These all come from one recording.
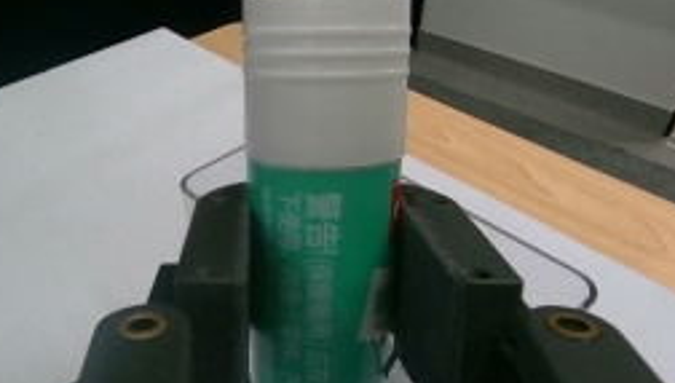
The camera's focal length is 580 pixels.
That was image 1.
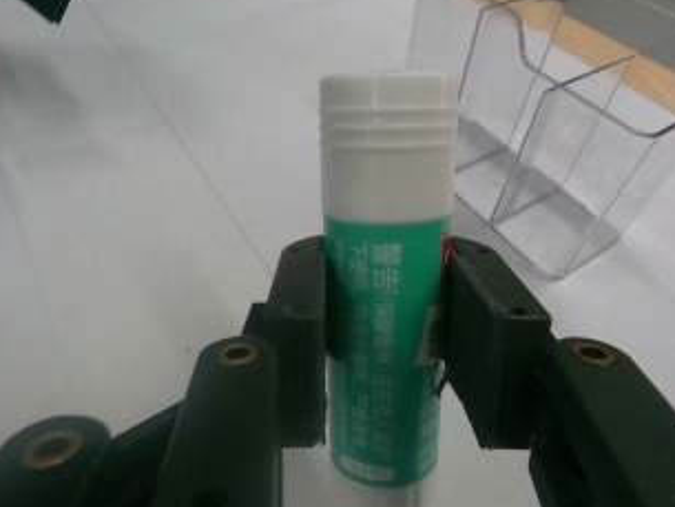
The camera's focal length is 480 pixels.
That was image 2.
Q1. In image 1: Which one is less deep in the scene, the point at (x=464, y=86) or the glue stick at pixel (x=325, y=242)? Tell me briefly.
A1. I'd say the glue stick at pixel (x=325, y=242).

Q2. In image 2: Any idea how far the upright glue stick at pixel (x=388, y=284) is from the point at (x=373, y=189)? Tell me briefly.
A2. I get 17 mm.

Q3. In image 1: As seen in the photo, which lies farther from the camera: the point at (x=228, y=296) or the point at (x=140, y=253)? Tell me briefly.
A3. The point at (x=140, y=253) is the farther one.

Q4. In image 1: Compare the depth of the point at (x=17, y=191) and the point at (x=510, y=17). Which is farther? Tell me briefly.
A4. The point at (x=510, y=17), by depth.

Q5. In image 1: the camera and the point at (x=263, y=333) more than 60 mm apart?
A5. yes

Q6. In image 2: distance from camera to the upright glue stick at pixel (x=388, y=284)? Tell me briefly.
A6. Somewhere near 87 mm.

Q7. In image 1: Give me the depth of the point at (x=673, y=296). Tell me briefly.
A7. Its depth is about 306 mm.

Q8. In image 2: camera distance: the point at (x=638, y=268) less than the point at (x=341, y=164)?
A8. no

